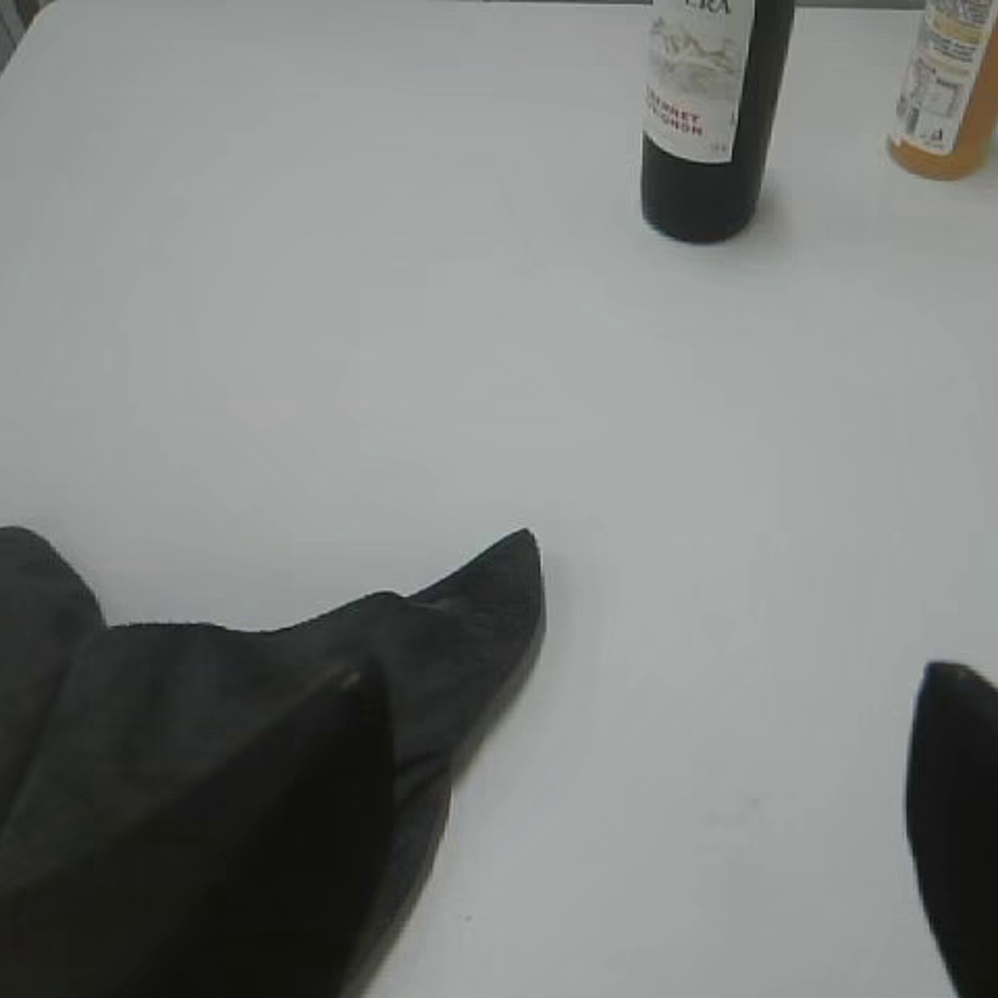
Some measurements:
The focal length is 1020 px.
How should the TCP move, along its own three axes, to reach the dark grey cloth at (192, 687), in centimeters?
left by 13.0, down by 9.0, forward by 15.5
